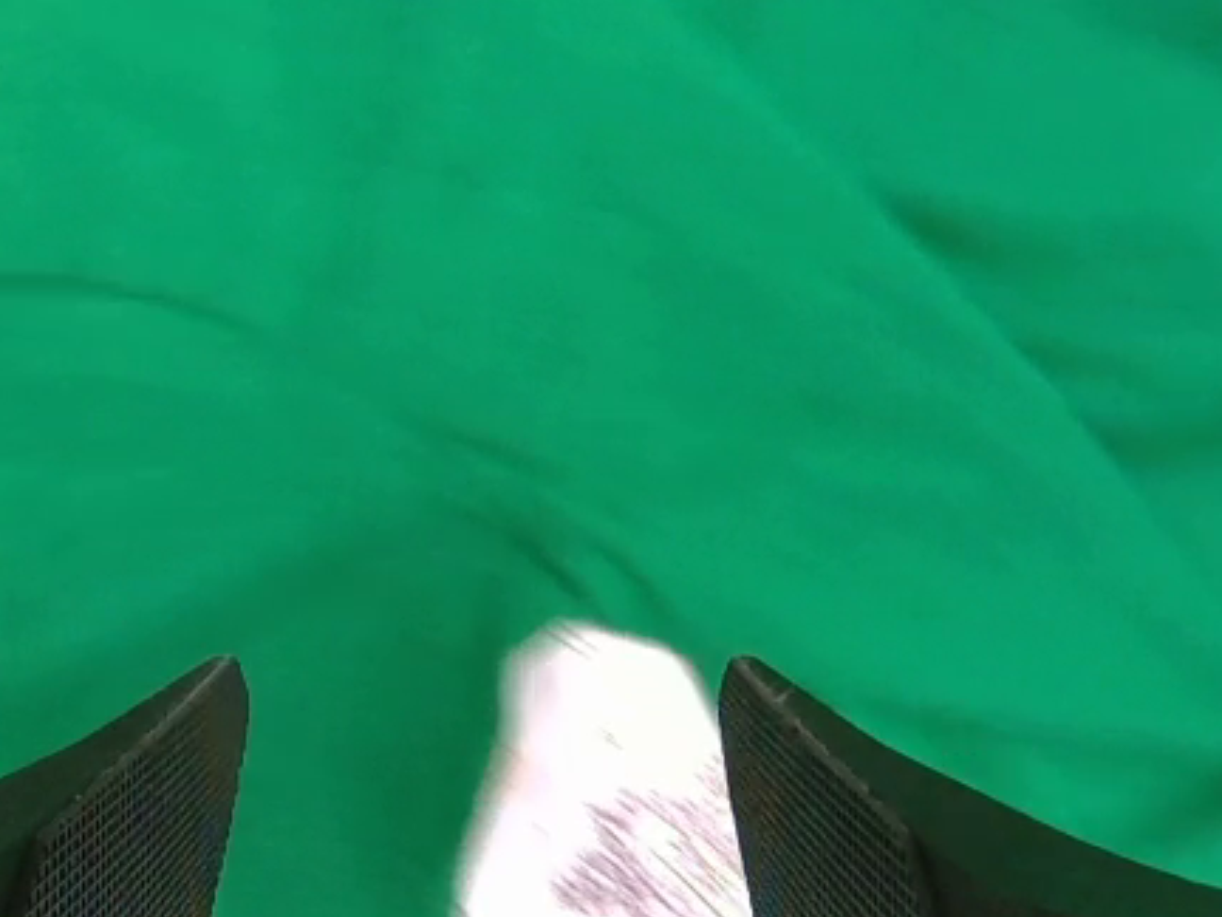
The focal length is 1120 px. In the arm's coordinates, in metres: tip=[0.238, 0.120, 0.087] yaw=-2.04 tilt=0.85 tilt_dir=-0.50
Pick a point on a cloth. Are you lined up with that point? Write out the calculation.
Cloth: at (340, 273)
Going straight down, the gripper lands at: (470, 629)
Error right in the picture ≈ -0.025 m
Error up in the picture ≈ 0.069 m
Picture right, in the arm's axes = (cos(yaw), sin(yaw)) = (cos(-2.04), sin(-2.04)) = (-0.452, -0.892)
Picture up, in the arm's axes = (-sin(yaw), cos(yaw)) = (0.892, -0.452)
Move = error right × picture right + error up × picture up = -0.025 × (-0.452, -0.892) + 0.069 × (0.892, -0.452) = (0.073, -0.009) m
New position = tip + move = (0.238, 0.120) + (0.073, -0.009) = (0.311, 0.111) m
Distance to move = √(0.073² + (-0.009)²) = 0.074 m
Lined up (within 0.02 m)? 0.074 ≥ 0.02, so no
